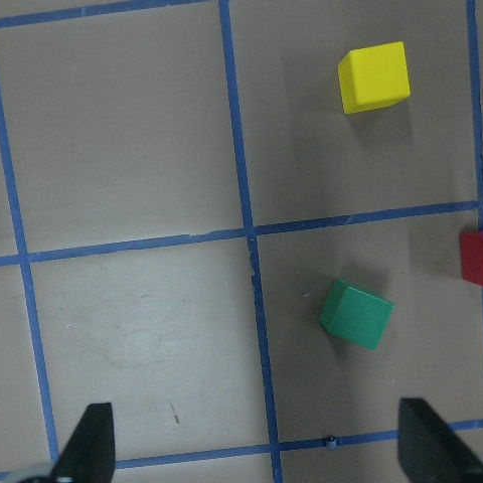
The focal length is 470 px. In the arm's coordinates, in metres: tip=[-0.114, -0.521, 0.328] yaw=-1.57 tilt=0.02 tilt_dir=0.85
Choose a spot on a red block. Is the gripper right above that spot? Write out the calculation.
Red block: at (478, 246)
Where the gripper would land: (232, 267)
Gap right in the picture ≈ 0.239 m
Gap up in the picture ≈ 0.025 m
Picture right, in the arm's axes = (cos(yaw), sin(yaw)) = (cos(-1.57), sin(-1.57)) = (0.001, -1.000)
Picture up, in the arm's axes = (-sin(yaw), cos(yaw)) = (1.000, 0.001)
Move = gap right × picture right + gap up × picture up = 0.239 × (0.001, -1.000) + 0.025 × (1.000, 0.001) = (0.025, -0.239) m
Target = tip + move = (-0.114, -0.521) + (0.025, -0.239) = (-0.089, -0.760) m
Distance to move = √(0.025² + (-0.239)²) = 0.240 m
Lined up (within 0.02 m)? 0.240 ≥ 0.02, so no
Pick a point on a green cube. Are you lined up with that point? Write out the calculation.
Green cube: at (355, 316)
Where the gripper would land: (232, 267)
Gap right in the picture ≈ 0.119 m
Gap up in the picture ≈ -0.042 m
Picture right, in the arm's axes = (cos(yaw), sin(yaw)) = (cos(-1.57), sin(-1.57)) = (0.001, -1.000)
Picture up, in the arm's axes = (-sin(yaw), cos(yaw)) = (1.000, 0.001)
Move = gap right × picture right + gap up × picture up = 0.119 × (0.001, -1.000) + (-0.042) × (1.000, 0.001) = (-0.042, -0.119) m
Target = tip + move = (-0.114, -0.521) + (-0.042, -0.119) = (-0.156, -0.640) m
Distance to move = √((-0.042)² + (-0.119)²) = 0.126 m
Lined up (within 0.02 m)? 0.126 ≥ 0.02, so no
